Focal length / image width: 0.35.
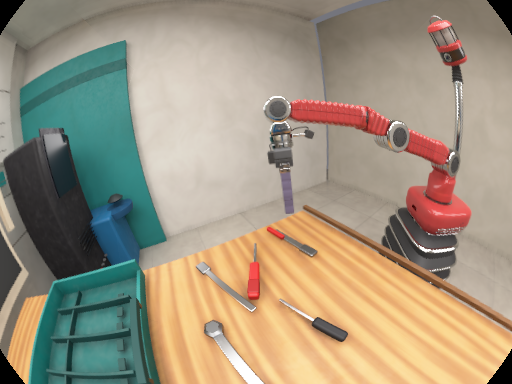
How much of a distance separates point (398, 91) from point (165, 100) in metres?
2.681

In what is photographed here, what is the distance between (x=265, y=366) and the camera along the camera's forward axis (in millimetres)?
246

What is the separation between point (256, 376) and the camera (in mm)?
220

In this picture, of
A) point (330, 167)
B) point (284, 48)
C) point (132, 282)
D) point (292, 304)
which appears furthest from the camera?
point (330, 167)

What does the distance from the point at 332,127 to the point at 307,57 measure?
1.201 meters

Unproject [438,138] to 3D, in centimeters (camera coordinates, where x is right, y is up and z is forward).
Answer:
(205.7, 60.3, 122.7)

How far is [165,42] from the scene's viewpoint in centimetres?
127.5

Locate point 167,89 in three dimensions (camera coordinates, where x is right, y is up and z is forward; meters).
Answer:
(-0.907, 1.051, 1.495)

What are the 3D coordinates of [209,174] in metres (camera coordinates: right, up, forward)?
(-0.533, 0.201, 2.024)

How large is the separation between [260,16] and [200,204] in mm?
2621

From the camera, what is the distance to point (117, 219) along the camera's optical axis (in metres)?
1.336

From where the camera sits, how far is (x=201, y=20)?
1333 millimetres

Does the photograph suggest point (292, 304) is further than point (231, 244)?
No

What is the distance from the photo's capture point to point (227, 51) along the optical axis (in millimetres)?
1627

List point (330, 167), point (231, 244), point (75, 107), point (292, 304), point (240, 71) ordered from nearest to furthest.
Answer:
1. point (292, 304)
2. point (231, 244)
3. point (75, 107)
4. point (240, 71)
5. point (330, 167)

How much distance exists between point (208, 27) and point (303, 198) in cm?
259.3

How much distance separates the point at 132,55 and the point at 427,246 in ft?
8.774

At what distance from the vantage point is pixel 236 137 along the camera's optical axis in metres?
2.043

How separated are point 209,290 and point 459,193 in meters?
2.545

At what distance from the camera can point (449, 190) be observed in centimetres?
46.5

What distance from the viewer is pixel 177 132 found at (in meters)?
1.702

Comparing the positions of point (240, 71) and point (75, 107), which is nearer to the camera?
point (75, 107)

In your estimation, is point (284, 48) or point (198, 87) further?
point (284, 48)
